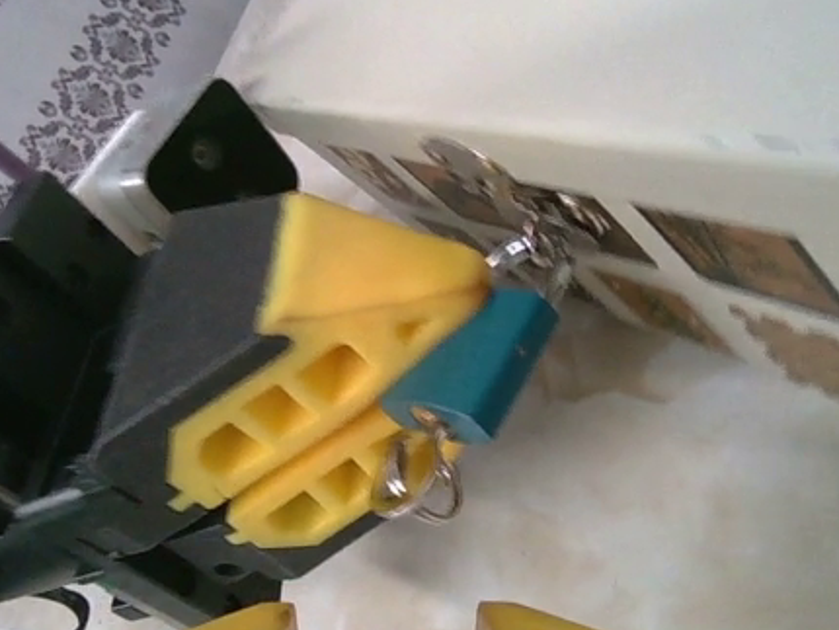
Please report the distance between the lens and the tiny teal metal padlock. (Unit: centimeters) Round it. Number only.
12

